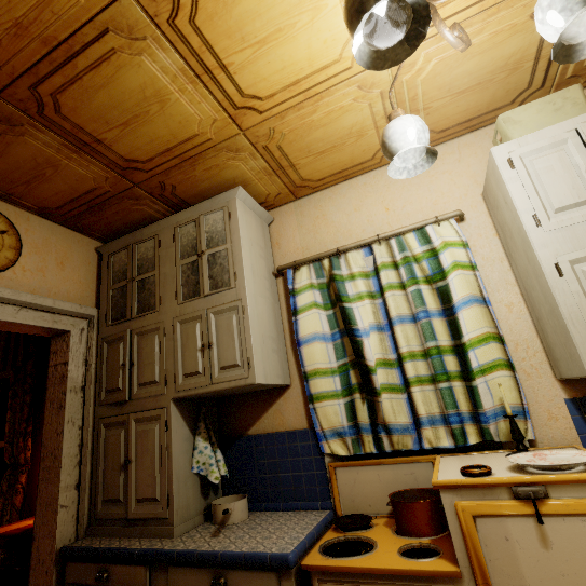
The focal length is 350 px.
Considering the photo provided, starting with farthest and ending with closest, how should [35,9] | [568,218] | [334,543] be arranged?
[334,543] > [568,218] > [35,9]

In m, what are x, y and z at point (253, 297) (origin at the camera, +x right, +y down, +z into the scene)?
(-0.26, 0.02, 2.16)

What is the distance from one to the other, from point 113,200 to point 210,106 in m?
1.07

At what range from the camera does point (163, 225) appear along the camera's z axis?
8.28 feet

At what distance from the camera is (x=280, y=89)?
175 cm

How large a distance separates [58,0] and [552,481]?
2.48 meters

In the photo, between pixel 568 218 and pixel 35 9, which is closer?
pixel 35 9

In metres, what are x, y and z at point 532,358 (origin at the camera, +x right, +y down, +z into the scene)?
(1.25, 0.34, 1.91)

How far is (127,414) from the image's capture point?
2.22 meters

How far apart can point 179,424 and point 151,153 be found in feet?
5.49

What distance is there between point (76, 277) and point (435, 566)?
2734mm

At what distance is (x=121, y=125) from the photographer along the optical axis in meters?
1.78

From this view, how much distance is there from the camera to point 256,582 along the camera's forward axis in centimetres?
153

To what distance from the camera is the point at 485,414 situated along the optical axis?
1.83 metres

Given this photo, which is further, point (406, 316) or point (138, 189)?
point (138, 189)

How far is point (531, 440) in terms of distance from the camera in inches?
72.0

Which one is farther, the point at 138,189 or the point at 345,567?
the point at 138,189

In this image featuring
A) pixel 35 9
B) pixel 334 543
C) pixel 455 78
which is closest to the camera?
pixel 35 9

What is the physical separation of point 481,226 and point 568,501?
1454 mm

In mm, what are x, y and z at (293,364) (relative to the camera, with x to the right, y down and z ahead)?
(-8, 491, 2411)

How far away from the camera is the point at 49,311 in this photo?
228 cm

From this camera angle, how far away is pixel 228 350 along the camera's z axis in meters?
2.05

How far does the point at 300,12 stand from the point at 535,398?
214 cm
